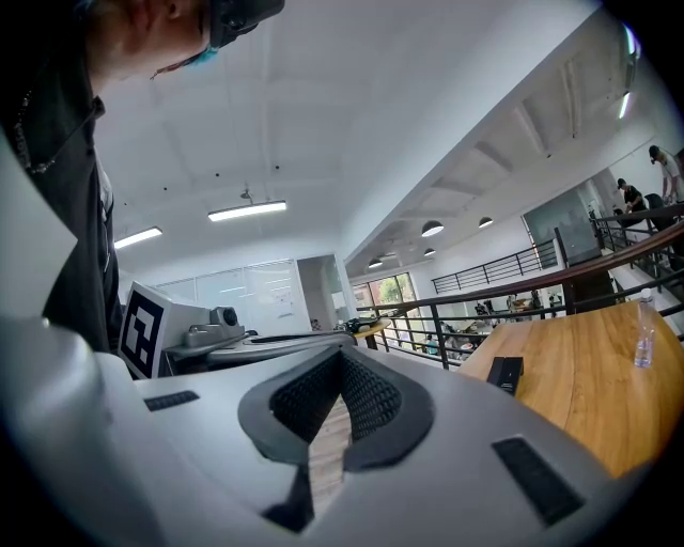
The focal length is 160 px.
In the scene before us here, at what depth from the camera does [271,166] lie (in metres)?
2.418

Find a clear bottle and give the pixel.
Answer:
(641, 335)

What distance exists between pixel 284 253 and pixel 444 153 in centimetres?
318.4

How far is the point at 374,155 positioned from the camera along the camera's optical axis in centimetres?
195.6

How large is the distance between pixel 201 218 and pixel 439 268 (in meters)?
9.146

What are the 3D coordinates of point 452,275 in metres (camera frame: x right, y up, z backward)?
(4.909, -0.263, -6.491)

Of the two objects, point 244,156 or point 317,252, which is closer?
point 244,156

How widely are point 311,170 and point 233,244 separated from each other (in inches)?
88.21

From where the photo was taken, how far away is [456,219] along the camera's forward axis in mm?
5857

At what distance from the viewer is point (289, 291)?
3185mm

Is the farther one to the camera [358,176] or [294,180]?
[294,180]

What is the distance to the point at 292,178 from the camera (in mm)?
2798

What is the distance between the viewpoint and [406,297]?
7.557 m

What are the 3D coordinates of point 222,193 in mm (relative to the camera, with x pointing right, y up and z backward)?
(-2314, 1450, -2530)

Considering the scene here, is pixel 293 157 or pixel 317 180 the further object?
pixel 317 180

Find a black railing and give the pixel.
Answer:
(502, 291)

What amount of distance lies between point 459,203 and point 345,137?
510.4 centimetres

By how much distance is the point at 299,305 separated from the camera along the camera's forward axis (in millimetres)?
3165

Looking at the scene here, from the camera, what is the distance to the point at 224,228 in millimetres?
3087

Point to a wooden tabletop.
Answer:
(576, 396)
